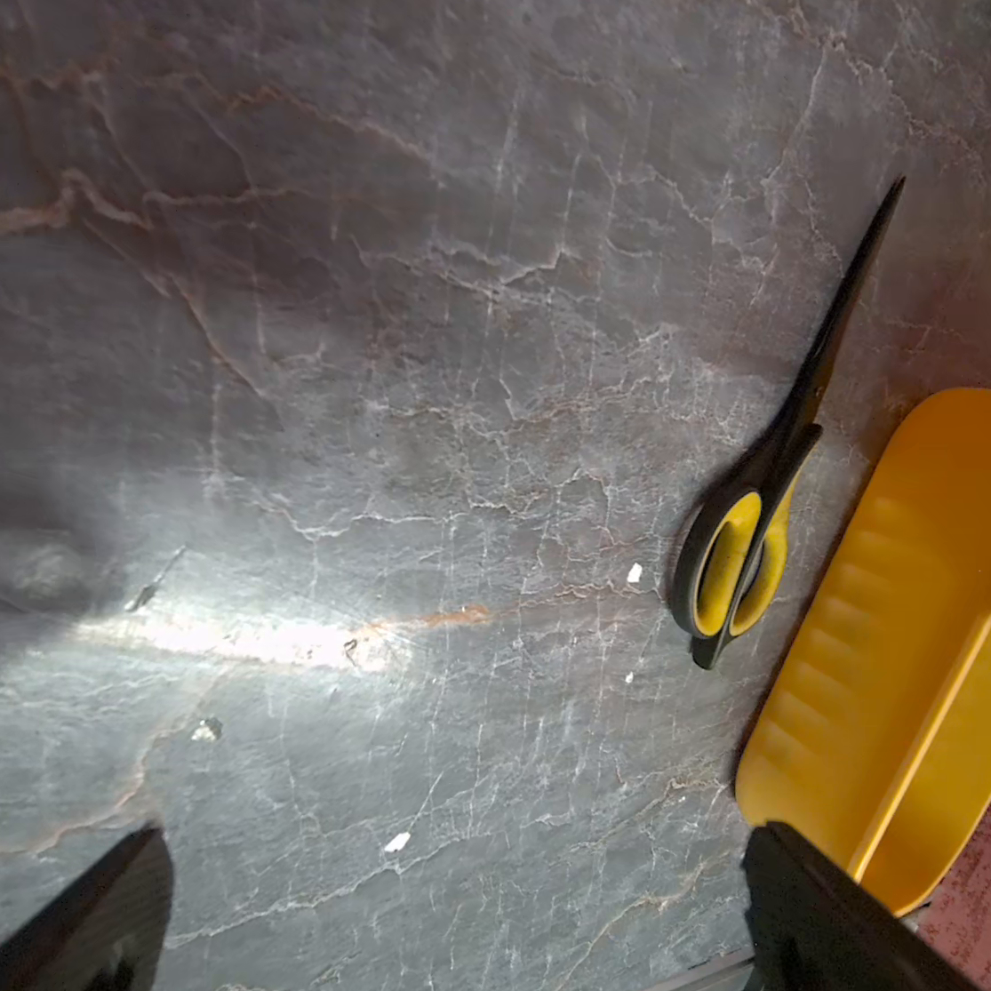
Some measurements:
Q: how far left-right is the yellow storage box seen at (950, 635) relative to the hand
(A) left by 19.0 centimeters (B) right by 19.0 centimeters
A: B
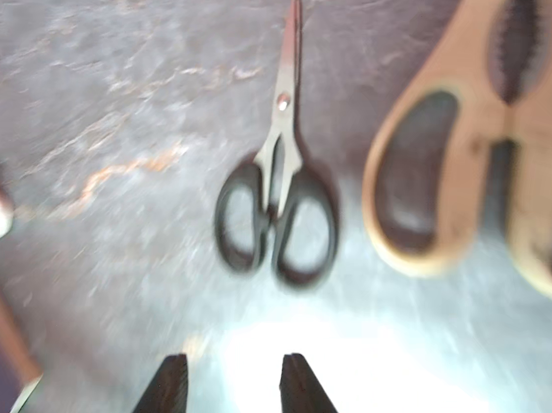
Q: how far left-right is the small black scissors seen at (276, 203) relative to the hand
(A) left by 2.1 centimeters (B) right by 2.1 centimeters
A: B
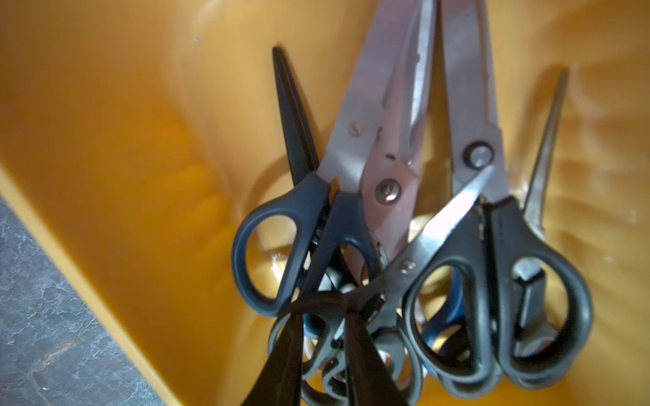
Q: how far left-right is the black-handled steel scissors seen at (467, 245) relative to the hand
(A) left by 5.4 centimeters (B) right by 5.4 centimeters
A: B
